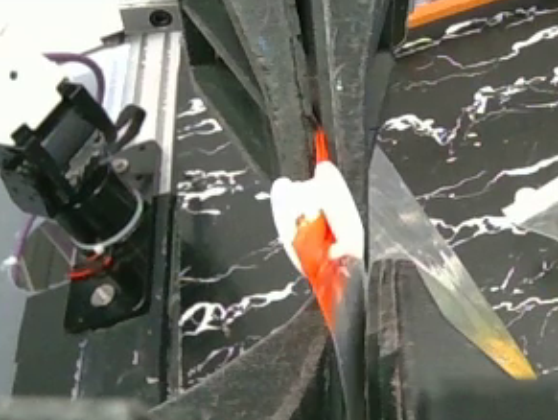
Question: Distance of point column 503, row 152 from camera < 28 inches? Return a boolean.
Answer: true

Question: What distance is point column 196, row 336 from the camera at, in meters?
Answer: 0.566 meters

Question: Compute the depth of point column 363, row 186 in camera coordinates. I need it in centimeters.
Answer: 15.5 centimeters

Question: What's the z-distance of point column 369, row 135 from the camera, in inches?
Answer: 6.1 inches

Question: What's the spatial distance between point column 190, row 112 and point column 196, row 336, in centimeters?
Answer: 26.5 centimeters

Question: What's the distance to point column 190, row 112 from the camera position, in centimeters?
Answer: 75.3 centimeters

